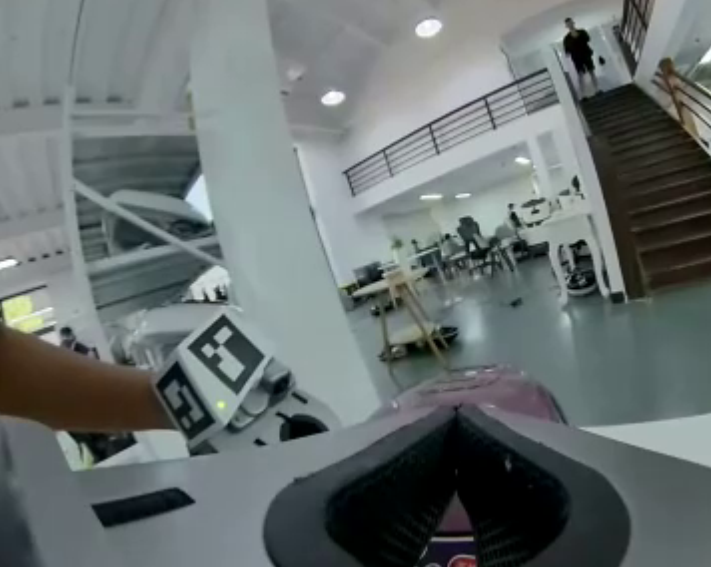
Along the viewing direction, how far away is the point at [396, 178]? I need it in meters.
7.04 m
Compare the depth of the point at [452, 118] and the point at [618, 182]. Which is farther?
the point at [452, 118]
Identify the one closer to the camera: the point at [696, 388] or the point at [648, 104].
the point at [696, 388]
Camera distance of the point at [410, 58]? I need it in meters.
6.21 m
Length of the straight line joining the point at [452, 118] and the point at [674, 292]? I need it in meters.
6.08 m
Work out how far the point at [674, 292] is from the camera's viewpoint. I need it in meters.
1.35 m
